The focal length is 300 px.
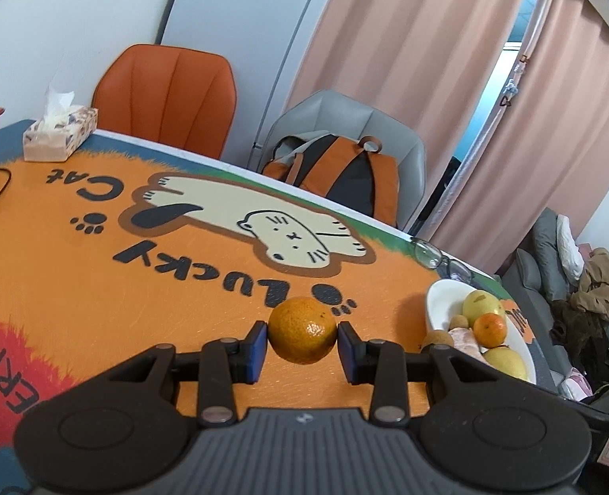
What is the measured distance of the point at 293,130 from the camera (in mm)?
786

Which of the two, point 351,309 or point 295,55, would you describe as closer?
point 351,309

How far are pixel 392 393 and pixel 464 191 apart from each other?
5.801ft

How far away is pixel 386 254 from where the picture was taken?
0.44 m

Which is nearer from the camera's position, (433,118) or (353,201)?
(353,201)

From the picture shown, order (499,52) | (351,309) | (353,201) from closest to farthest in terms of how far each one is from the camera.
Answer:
(351,309) < (353,201) < (499,52)

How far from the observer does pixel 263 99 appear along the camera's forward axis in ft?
3.10

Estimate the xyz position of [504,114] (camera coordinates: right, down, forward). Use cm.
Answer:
(111.1, -74.9, 123.3)

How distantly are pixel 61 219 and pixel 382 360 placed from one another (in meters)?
0.34

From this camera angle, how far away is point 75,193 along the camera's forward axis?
284mm

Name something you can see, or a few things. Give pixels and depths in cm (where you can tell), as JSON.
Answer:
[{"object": "orange chair", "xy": [167, 97], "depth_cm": 80.6}, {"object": "backpack", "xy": [338, 172], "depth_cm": 72.1}, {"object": "tissue box", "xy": [60, 130]}]

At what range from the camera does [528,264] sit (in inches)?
64.09

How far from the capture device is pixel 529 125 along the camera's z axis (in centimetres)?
124.0

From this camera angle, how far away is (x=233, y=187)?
42.9 cm

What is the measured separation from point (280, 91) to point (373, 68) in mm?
627

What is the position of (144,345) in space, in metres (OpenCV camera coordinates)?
(-0.122, 0.074, 0.193)

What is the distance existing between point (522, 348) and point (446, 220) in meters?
1.48

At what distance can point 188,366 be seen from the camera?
0.299ft
